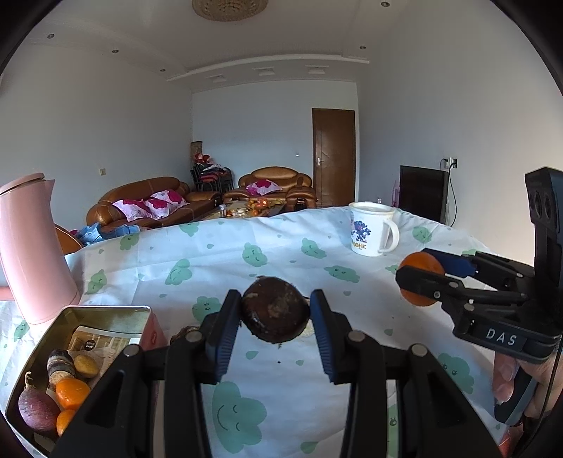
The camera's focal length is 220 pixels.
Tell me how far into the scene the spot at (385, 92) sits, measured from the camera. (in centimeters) approximately 218.2 cm
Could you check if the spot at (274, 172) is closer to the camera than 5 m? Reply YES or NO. YES
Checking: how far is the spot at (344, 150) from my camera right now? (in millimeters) approximately 3965 mm
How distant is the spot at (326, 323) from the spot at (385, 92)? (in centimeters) approximately 334.3 cm
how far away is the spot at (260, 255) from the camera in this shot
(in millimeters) approximately 421 mm
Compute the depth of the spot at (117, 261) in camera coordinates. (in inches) approximately 13.0 in
